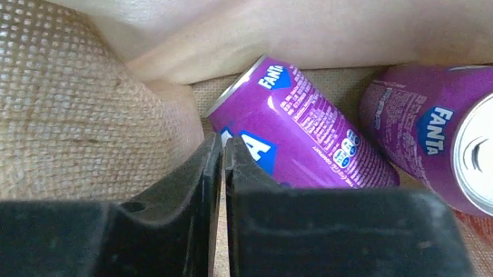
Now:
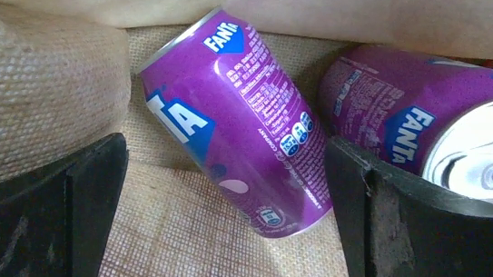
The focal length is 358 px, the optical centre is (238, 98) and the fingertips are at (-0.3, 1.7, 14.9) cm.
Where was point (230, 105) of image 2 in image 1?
[287, 131]
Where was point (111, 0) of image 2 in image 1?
[181, 63]
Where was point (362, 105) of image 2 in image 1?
[396, 115]
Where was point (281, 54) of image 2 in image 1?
[322, 85]
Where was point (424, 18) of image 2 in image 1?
[438, 35]
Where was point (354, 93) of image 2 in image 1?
[388, 107]
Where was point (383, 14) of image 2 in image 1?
[401, 38]
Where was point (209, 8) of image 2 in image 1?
[256, 57]
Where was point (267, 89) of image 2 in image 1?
[315, 113]
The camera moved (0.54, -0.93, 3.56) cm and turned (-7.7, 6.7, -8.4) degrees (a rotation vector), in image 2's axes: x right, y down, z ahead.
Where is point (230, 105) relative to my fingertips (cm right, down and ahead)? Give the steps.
Same point in image 1: (287, 131)
Lens distortion: small
Corrected for the turn = (287, 131) rotated by (7.7, -6.7, 8.4) degrees = (243, 86)
Parallax in y = 86 - 105 = -19 px
Pixels from centre = 86 - 98 = -12 px
Depth = (focal length * move down - pixels from centre * move ahead) / parallax = (358 * (-0.93) - (-12) * 3.56) / (-19) = (-332.94 - (-42.72)) / (-19) = -290.22 / (-19) = 15.3 cm
Right of the camera = (x - centre x) * depth / focal length = (230 - 238) * 15.3 / 358 = -0.3 cm
Down from the camera = (y - centre y) * depth / focal length = (105 - 98) * 15.3 / 358 = 0.3 cm
Offset = (right, down, depth) - fingertips = (-0.3, 0.3, 15.3) - (-0.3, 1.7, 14.9) = (0.0, -1.4, 0.4) cm
Would closing now pinch that exact spot? maybe
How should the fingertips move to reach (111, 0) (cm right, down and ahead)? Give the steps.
Same point in image 1: (181, 63)
Lens distortion: small
Corrected for the turn = (181, 63) rotated by (7.7, -6.7, 8.4) degrees = (145, 0)
Parallax in x = 145 - 111 = 34 px
Pixels from centre = 145 - 238 = -93 px
Depth = (focal length * move right - pixels from centre * move ahead) / parallax = (358 * 0.54 - (-93) * 3.56) / 34 = (193.32 - (-331.08)) / 34 = 524.4 / 34 = 15.4 cm
Right of the camera = (x - centre x) * depth / focal length = (111 - 238) * 15.4 / 358 = -5.5 cm
Down from the camera = (y - centre y) * depth / focal length = (0 - 98) * 15.4 / 358 = -4.2 cm
Offset = (right, down, depth) - fingertips = (-5.5, -4.2, 15.4) - (-0.3, 1.7, 14.9) = (-5.2, -5.9, 0.5) cm
Would closing now pinch that exact spot? no
